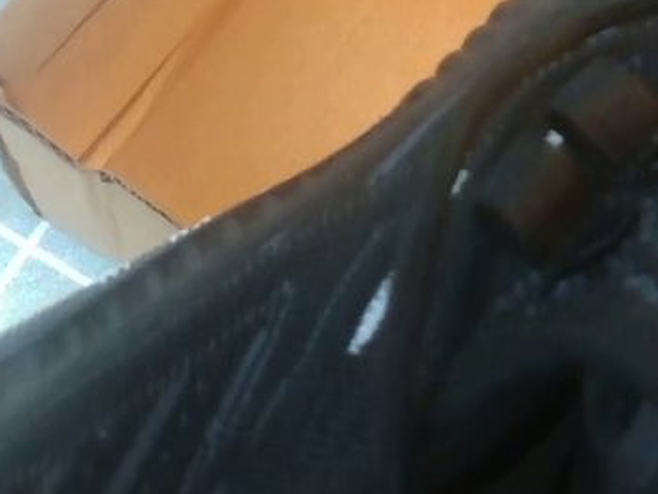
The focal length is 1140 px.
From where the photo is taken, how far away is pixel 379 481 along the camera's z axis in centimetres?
10.7

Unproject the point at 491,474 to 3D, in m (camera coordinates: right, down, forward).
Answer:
(0.015, 0.021, 0.108)

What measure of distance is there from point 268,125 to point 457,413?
28.8 centimetres

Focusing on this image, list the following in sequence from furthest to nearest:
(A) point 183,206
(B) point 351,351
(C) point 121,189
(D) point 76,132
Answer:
(A) point 183,206 > (D) point 76,132 > (C) point 121,189 > (B) point 351,351

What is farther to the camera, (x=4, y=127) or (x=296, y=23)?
(x=296, y=23)

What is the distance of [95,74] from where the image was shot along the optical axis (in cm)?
31.3

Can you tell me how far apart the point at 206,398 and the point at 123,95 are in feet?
0.877

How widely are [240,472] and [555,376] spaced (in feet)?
0.097

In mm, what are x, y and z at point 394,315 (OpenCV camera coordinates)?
(6, 6, 107)

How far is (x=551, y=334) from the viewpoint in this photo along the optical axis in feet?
0.329

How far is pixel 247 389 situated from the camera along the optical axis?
0.105 metres

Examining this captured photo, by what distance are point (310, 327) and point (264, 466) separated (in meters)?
0.013

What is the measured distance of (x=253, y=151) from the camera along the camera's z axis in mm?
384

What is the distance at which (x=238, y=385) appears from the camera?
0.343ft

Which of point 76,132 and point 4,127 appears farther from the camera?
point 76,132

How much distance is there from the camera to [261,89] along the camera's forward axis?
0.389 m

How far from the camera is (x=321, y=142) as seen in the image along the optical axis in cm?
38.7

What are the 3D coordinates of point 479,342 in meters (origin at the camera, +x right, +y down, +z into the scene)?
(0.014, 0.009, 0.106)

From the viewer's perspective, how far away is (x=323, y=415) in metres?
0.106

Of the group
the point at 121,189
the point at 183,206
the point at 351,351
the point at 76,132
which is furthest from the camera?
the point at 183,206

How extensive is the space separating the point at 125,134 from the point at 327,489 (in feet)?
0.943

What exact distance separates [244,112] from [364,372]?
0.944ft

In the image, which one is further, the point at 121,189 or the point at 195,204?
the point at 195,204
